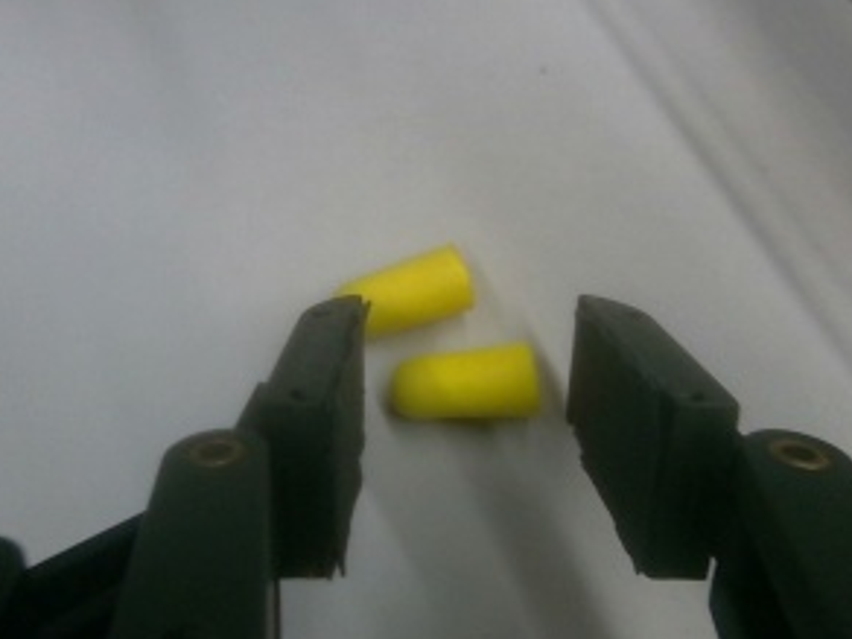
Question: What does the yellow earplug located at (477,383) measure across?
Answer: 11 millimetres.

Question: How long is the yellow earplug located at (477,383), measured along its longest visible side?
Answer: 25 millimetres.

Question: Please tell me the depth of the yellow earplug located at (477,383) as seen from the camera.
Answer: 109 millimetres.

